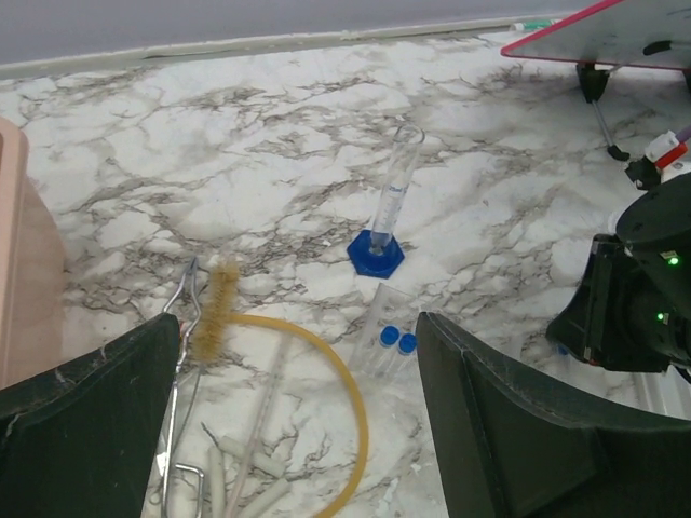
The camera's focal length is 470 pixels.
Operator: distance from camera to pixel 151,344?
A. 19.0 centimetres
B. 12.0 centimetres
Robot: B. 12.0 centimetres
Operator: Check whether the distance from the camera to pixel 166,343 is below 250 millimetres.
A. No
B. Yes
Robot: B. Yes
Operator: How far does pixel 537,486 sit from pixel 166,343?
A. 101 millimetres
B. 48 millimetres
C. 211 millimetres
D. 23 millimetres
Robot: A. 101 millimetres
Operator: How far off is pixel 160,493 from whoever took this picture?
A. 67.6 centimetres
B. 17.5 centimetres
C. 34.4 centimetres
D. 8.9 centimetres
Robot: C. 34.4 centimetres
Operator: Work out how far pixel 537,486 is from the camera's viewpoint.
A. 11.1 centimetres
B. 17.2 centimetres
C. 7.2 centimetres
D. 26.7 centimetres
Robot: C. 7.2 centimetres
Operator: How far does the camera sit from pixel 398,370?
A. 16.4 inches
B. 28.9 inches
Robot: A. 16.4 inches
